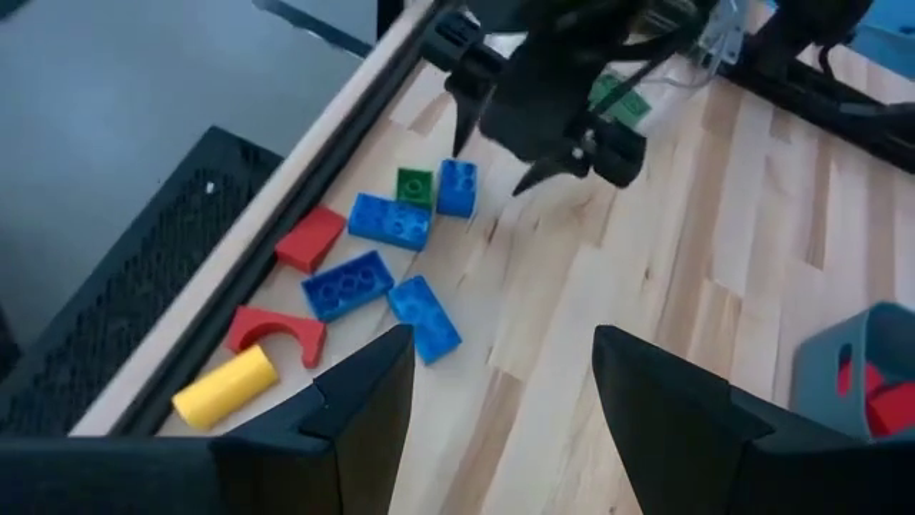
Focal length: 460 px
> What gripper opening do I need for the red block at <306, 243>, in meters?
approximately 0.032 m
